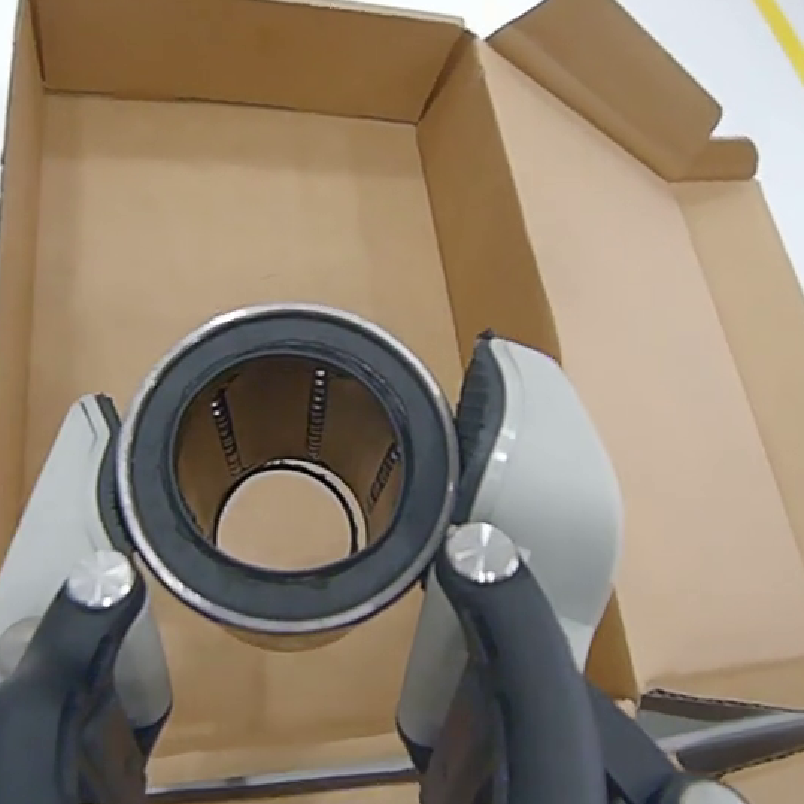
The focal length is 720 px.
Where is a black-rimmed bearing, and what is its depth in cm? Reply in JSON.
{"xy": [290, 594], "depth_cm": 10.1}
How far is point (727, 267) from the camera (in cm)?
45.6
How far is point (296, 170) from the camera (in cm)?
37.8
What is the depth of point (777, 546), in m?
0.37
